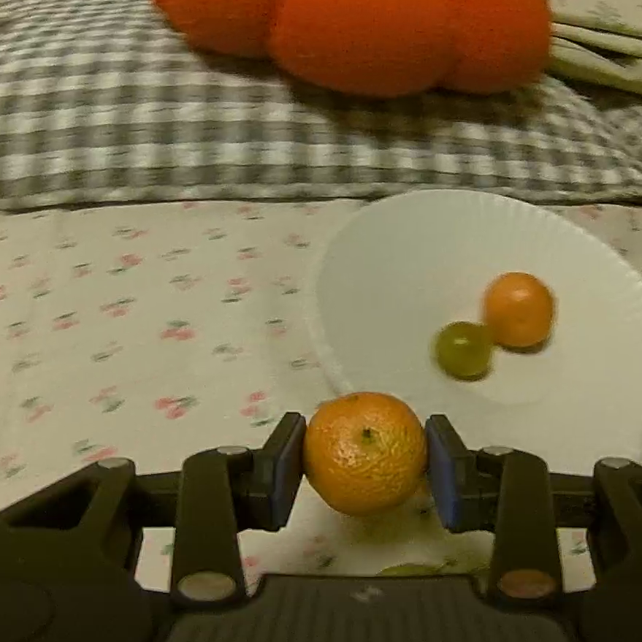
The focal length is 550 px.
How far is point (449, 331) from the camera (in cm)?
28.0
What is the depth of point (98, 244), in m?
0.320
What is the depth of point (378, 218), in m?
0.318
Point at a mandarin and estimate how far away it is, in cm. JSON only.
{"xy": [365, 453], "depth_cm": 13.4}
